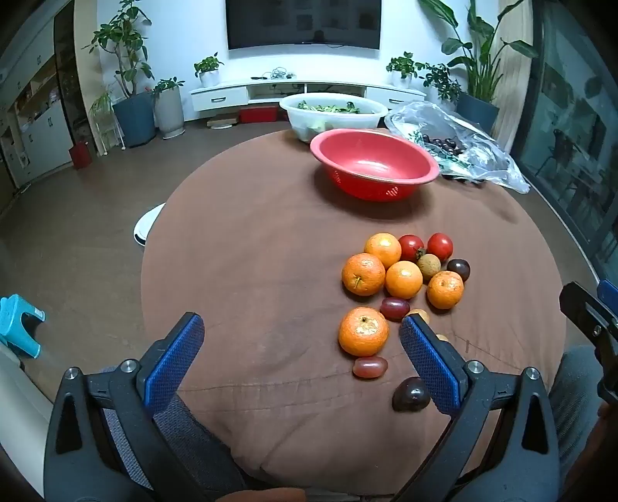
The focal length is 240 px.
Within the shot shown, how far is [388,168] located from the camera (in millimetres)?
431

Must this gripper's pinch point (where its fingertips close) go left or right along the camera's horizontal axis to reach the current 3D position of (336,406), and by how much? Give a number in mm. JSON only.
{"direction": "right", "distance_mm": 30}

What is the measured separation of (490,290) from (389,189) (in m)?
0.21

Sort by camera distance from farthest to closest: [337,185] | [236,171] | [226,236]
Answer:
[236,171], [337,185], [226,236]

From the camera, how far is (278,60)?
5.622 ft

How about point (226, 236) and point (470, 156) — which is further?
point (470, 156)

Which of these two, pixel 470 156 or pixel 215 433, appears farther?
pixel 470 156

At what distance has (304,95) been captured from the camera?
0.57 meters

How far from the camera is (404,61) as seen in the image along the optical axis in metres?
1.54

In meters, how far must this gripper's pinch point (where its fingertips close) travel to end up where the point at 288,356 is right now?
0.10

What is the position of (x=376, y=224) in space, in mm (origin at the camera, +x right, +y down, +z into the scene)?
(108, -36, 333)

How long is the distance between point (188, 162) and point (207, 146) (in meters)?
0.31

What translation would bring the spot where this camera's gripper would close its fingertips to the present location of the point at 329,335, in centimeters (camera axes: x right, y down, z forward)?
(2.6, 4.8, 8.9)

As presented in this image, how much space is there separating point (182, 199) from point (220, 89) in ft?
7.01

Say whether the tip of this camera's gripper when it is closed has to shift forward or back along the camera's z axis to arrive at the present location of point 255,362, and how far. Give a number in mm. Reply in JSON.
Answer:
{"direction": "forward", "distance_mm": 68}

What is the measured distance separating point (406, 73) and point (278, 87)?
4.193 feet

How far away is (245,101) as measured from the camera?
6.386 ft

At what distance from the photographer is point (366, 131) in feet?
1.40

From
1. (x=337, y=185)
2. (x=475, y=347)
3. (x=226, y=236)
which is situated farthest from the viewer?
(x=337, y=185)

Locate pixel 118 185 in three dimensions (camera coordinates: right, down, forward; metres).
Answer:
(-1.518, -0.527, 1.489)

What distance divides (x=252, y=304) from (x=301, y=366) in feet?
0.27

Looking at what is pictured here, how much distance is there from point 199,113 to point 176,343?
2.75 m

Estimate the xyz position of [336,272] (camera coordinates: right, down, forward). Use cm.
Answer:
(3.9, 2.7, 27.2)

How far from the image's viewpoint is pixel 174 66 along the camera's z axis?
163.2 centimetres

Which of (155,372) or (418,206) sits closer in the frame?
(155,372)

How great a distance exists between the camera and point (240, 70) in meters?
1.78

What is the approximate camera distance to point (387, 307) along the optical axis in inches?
8.74
